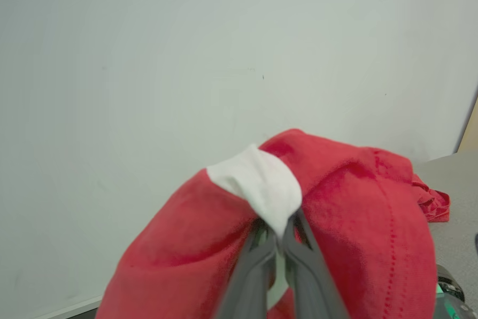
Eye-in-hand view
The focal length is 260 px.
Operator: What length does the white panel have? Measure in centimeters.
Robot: 3 cm
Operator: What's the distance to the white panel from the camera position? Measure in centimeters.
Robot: 10 cm
